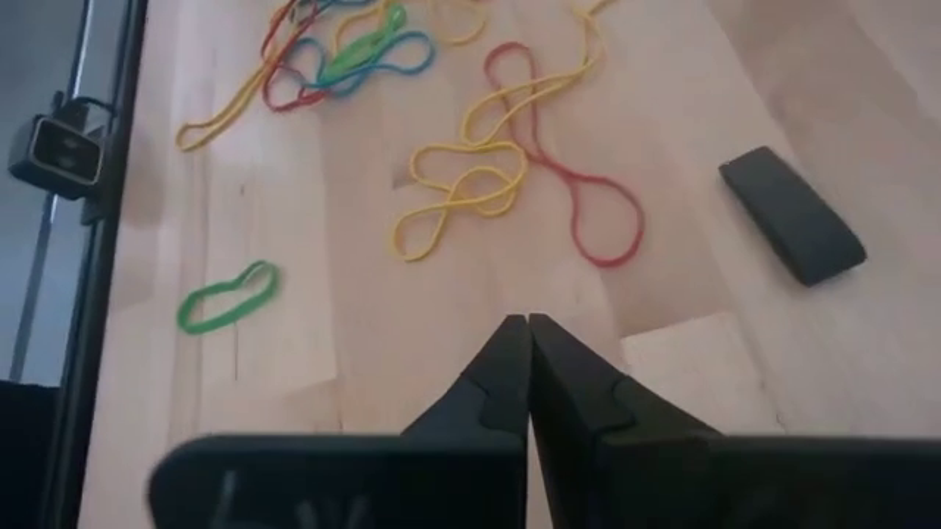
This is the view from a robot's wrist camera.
What does the small black block at (x=790, y=213) measure lengthwise?
A: 0.4 in
B: 0.8 in
C: 1.4 in
D: 2.4 in
Answer: D
